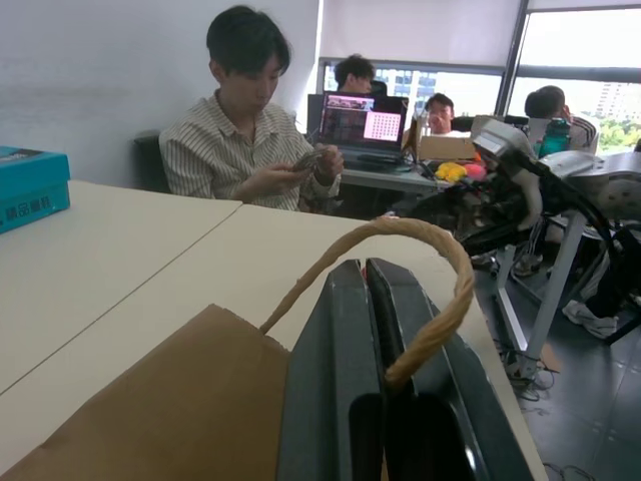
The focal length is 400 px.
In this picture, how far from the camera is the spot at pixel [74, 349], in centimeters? Roughly 38.2 cm
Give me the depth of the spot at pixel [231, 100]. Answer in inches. Roughly 39.4 in
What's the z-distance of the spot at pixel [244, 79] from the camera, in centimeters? Roughly 96.3 cm
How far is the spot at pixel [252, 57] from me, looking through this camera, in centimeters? Roughly 93.8 cm
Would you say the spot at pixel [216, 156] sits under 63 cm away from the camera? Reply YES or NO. NO
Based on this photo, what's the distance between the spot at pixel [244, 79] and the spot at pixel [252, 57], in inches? Roughly 2.2 in
